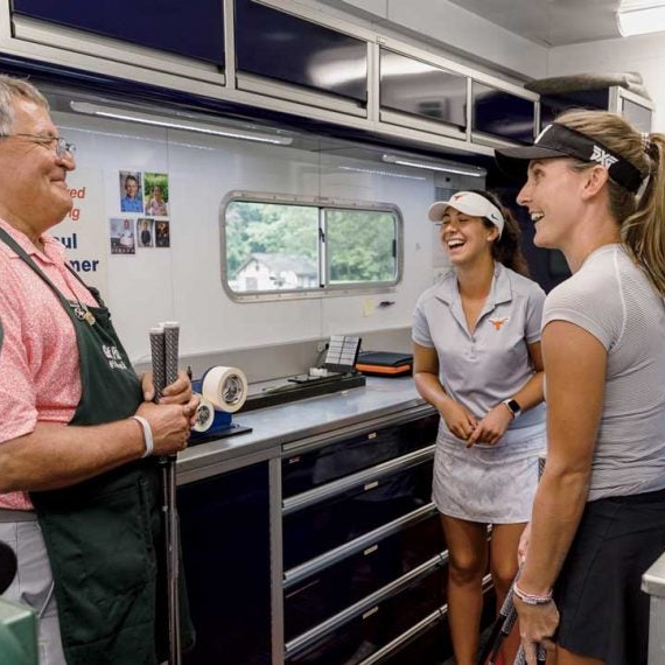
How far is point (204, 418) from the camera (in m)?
2.309
